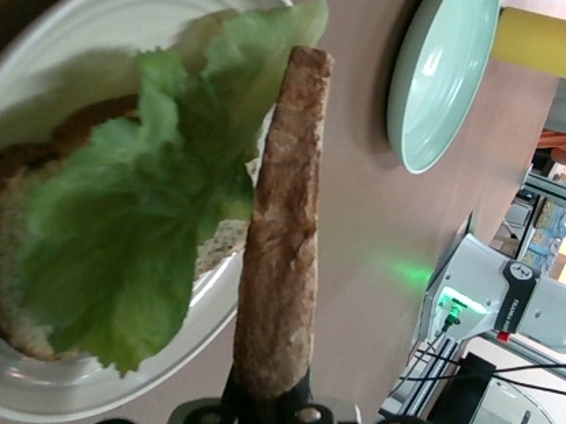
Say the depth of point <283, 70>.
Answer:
18.9 cm
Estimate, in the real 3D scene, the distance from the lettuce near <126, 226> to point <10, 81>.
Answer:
5.9 cm
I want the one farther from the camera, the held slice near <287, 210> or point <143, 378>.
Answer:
Point <143, 378>
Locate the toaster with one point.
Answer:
I'd need a view that shows the toaster, and this one doesn't.
